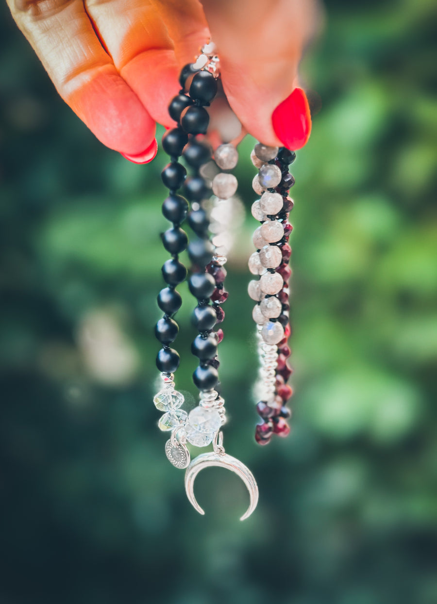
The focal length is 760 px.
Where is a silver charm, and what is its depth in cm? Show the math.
Position in the image: (220, 463)
Edges: (192, 460), (257, 492)
Size in pixels = √((257 − 192)² + (492 − 460)²) = 72 px
True size ≈ 2.1 cm
Depth = focal length × true size / size in pixels = 760 × 2.1 / 72 = 22.2 cm
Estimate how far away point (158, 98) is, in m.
0.197
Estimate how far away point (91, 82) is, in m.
0.200
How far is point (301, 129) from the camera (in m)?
0.189
